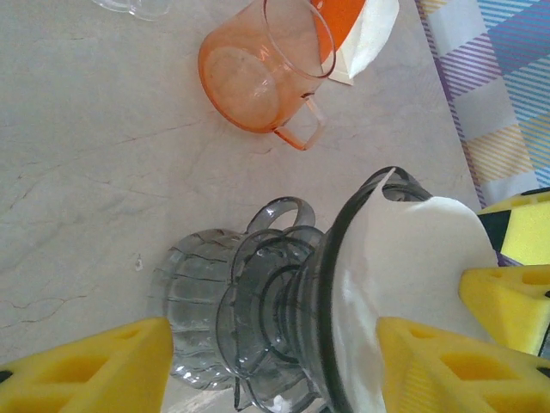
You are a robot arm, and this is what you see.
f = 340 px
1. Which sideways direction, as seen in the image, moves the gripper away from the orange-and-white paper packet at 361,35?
left
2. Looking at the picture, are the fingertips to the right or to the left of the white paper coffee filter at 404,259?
left
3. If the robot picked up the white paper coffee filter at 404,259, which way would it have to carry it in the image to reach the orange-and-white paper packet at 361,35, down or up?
up
